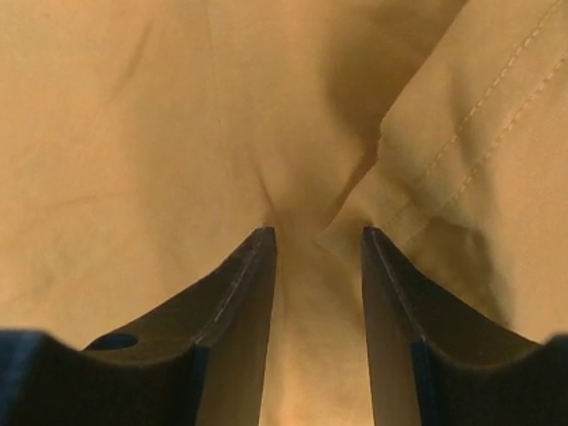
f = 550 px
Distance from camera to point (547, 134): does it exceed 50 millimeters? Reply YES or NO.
YES
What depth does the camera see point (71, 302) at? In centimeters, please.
about 18.2 centimeters
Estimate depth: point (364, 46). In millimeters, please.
about 134 millimeters
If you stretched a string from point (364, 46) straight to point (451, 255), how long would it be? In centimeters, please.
about 5.7 centimeters
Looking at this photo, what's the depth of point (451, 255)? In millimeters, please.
about 135 millimeters
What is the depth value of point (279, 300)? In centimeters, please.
about 16.8 centimeters
